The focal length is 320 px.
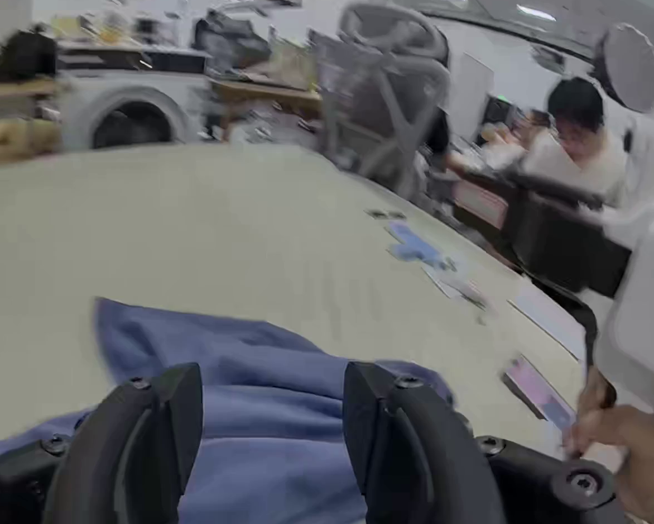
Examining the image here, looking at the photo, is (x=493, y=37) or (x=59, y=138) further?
(x=493, y=37)

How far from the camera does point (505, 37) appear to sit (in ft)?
19.58

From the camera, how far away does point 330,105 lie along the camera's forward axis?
112.0 cm

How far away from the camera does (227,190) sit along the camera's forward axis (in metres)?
0.67

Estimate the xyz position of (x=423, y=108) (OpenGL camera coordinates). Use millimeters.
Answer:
(326, 479, -921)

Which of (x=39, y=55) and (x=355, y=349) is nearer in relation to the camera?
(x=355, y=349)

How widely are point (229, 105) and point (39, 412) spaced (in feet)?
4.29

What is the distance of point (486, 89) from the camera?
166.74 inches

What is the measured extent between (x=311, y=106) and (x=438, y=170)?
27.28 inches

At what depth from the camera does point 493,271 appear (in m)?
0.73

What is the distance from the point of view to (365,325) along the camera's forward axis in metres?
0.45

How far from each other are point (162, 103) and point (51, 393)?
112.2cm

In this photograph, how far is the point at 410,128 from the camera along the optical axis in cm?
97.8

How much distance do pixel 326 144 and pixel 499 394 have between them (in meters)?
1.04

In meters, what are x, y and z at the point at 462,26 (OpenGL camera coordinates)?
(3.948, 5.972, -6.476)

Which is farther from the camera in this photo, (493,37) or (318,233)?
(493,37)

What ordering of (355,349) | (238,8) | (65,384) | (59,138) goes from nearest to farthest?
(65,384) < (355,349) < (59,138) < (238,8)

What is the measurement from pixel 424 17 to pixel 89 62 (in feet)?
3.65

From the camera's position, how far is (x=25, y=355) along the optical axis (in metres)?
0.22

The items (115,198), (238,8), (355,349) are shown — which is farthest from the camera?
(238,8)

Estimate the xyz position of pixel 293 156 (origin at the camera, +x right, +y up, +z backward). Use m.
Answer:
(-0.108, 0.362, -1.042)

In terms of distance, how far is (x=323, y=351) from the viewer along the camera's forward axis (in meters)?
0.39

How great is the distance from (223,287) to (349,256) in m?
0.25
